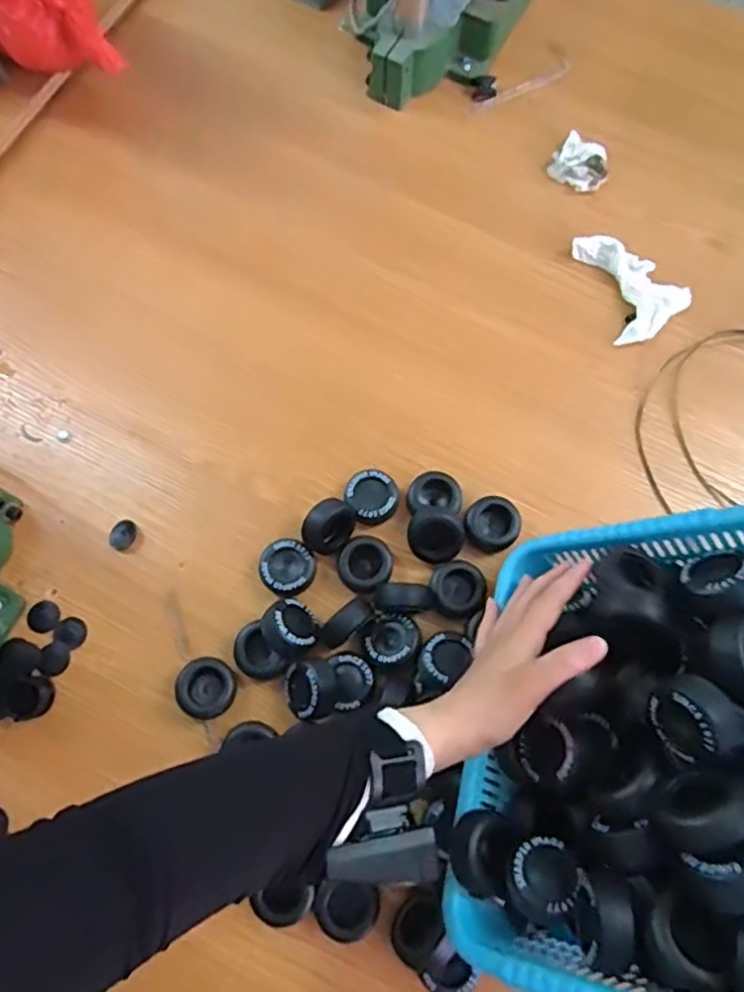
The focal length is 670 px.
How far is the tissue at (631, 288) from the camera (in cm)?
72.5
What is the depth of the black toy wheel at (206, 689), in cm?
58.7
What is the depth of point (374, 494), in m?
0.631
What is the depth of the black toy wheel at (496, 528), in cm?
63.7
